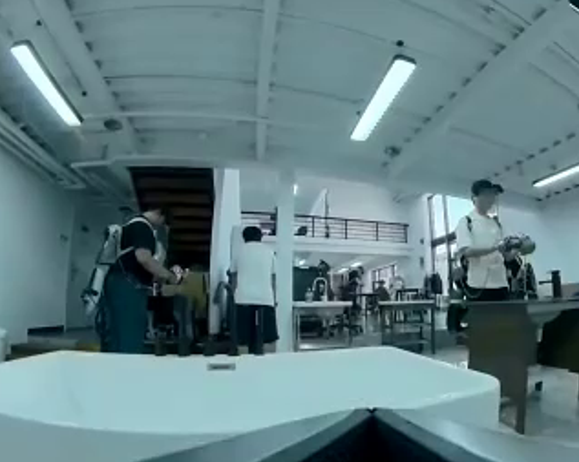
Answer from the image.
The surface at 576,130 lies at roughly 233.7 cm from the camera.
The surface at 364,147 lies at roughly 380.3 cm from the camera.
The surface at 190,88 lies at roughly 294.6 cm from the camera.
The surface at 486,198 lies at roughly 180.8 cm from the camera.
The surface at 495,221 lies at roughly 183.0 cm from the camera.
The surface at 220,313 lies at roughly 380.7 cm from the camera.
